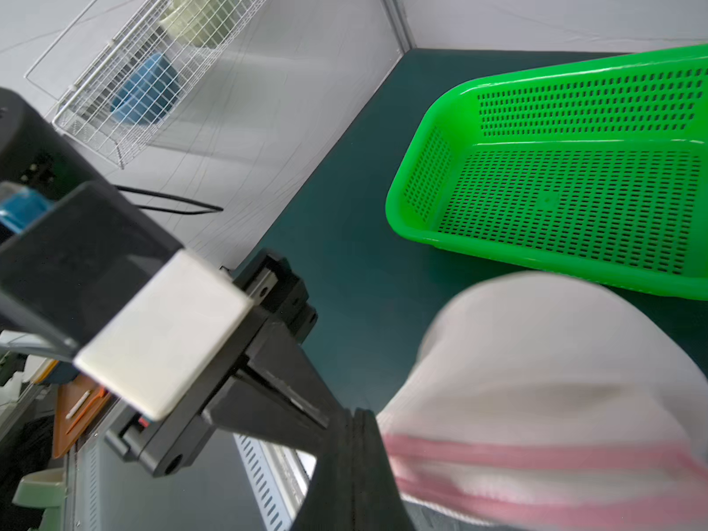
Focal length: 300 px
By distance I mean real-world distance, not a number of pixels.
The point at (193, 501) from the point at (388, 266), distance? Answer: Looks like 19.4 inches.
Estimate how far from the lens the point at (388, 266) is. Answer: 20.1 inches, roughly.
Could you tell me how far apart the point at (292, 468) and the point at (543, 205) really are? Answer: It comes to 19.9 inches.
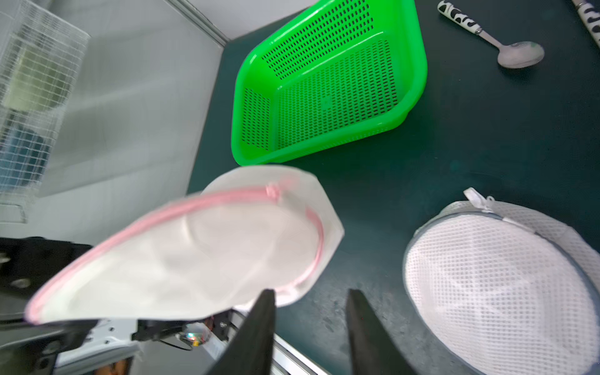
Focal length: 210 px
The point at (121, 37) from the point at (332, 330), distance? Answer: Looks like 33.2 inches.
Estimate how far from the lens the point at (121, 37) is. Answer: 22.5 inches, roughly.
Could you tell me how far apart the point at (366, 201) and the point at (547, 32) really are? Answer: It comes to 12.8 inches.
